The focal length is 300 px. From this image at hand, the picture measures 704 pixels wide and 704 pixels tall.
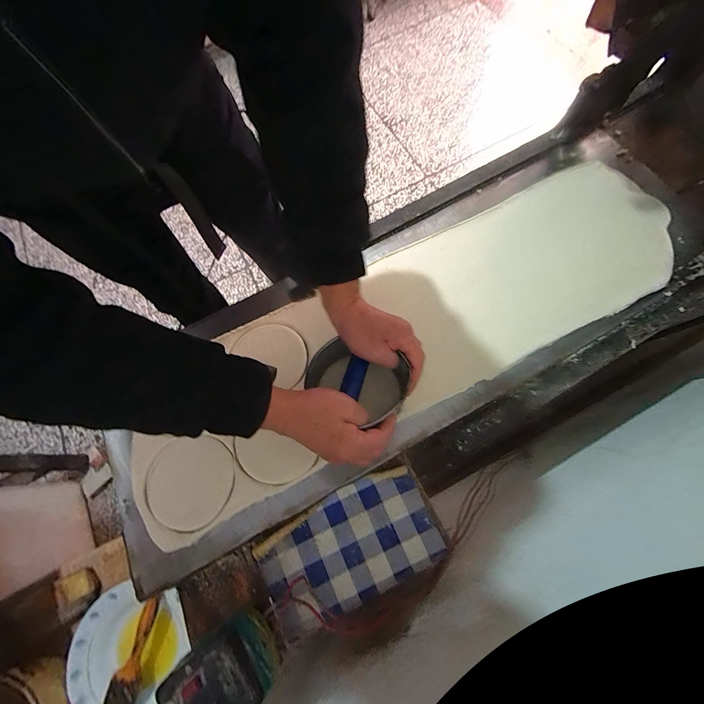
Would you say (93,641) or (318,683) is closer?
(318,683)

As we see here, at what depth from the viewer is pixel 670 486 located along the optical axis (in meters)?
0.508

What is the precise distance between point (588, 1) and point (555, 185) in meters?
2.049

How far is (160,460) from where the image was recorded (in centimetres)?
41.6

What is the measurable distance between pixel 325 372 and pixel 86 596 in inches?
22.12

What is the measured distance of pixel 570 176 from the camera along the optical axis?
0.552 meters

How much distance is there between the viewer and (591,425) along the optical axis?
0.790 metres

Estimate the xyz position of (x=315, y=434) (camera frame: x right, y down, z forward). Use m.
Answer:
(-0.039, 0.089, 0.325)

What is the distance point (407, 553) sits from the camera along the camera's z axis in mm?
411

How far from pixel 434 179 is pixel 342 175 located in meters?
1.222

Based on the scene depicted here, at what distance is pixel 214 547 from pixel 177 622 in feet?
0.769

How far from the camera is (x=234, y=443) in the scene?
1.387ft

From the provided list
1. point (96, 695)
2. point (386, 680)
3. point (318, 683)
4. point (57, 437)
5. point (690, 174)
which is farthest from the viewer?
point (57, 437)

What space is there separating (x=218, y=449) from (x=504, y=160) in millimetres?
695

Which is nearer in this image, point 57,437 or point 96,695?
point 96,695

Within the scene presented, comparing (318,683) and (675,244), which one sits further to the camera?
(675,244)

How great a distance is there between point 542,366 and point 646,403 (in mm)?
502

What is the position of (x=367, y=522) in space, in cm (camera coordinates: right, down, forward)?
(2.2, 23.9, 42.3)

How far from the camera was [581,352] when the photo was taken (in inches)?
17.87

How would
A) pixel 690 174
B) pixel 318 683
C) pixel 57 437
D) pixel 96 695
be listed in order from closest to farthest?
pixel 318 683
pixel 96 695
pixel 690 174
pixel 57 437

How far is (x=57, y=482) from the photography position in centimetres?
95.7

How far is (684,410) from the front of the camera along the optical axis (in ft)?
1.844

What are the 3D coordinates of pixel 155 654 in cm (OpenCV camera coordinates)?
(-30.9, 47.5, 47.6)
